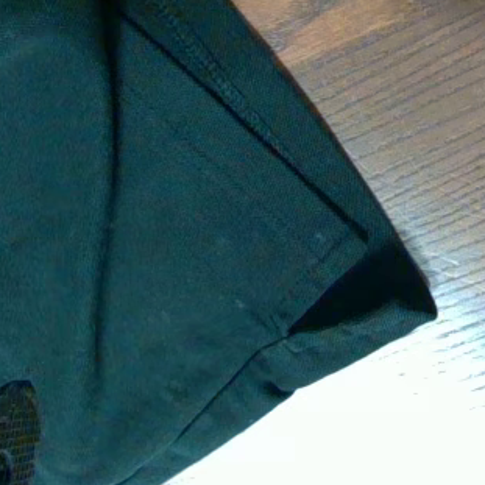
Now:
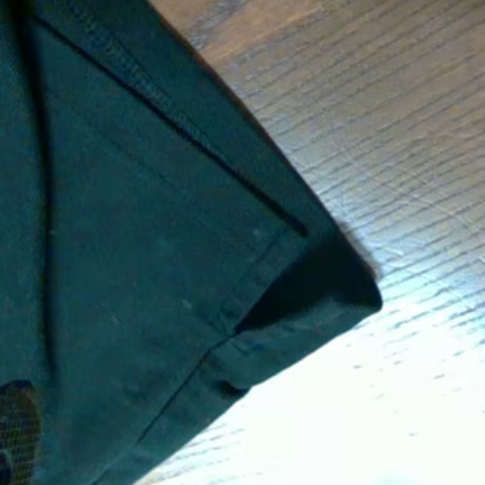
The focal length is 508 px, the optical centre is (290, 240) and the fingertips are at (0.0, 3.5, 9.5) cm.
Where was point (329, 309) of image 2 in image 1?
[391, 315]
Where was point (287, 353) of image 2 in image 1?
[337, 357]
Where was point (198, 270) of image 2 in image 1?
[256, 270]
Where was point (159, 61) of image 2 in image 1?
[237, 61]
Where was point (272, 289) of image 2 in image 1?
[329, 292]
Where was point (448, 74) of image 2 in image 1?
out of view
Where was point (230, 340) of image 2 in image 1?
[281, 342]
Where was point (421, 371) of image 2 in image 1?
[463, 383]
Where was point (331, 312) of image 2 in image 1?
[392, 318]
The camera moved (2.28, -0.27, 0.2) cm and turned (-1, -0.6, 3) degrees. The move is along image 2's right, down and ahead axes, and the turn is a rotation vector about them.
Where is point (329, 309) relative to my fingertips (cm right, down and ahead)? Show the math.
Match in image 1: (391, 315)
Lens distortion: small
Corrected for the turn = (391, 315) rotated by (1, 0.6, -3) degrees = (400, 301)
Parallax in x = 400 - 329 = 71 px
Pixels from centre = 400 - 290 = 110 px
Depth = (focal length * move right - pixels from centre * move ahead) / parallax = (508 * 2.28 - 110 * 0.2) / 71 = (1158.24 - 22) / 71 = 1136.24 / 71 = 16.0 cm
Right of the camera = (x - centre x) * depth / focal length = (329 - 290) * 16.0 / 508 = 1.2 cm
Down from the camera = (y - centre y) * depth / focal length = (309 - 240) * 16.0 / 508 = 2.2 cm
Offset = (right, down, depth) - fingertips = (1.2, 2.2, 16.0) - (0.0, 3.5, 9.5) = (1.2, -1.3, 6.5) cm
If I closed now, would that point be between the fingertips? no
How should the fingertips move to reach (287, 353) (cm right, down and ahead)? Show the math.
Match in image 1: (337, 357)
Lens distortion: small
Corrected for the turn = (337, 357) rotated by (1, 0.6, -3) degrees = (348, 345)
Parallax in x = 348 - 287 = 61 px
Pixels from centre = 348 - 290 = 58 px
Depth = (focal length * move right - pixels from centre * move ahead) / parallax = (508 * 2.28 - 58 * 0.2) / 61 = (1158.24 - 11.6) / 61 = 1146.64 / 61 = 18.8 cm
Right of the camera = (x - centre x) * depth / focal length = (287 - 290) * 18.8 / 508 = -0.1 cm
Down from the camera = (y - centre y) * depth / focal length = (353 - 240) * 18.8 / 508 = 4.2 cm
Offset = (right, down, depth) - fingertips = (-0.1, 4.2, 18.8) - (0.0, 3.5, 9.5) = (-0.1, 0.7, 9.3) cm
If I closed now, would that point be between the fingertips? no
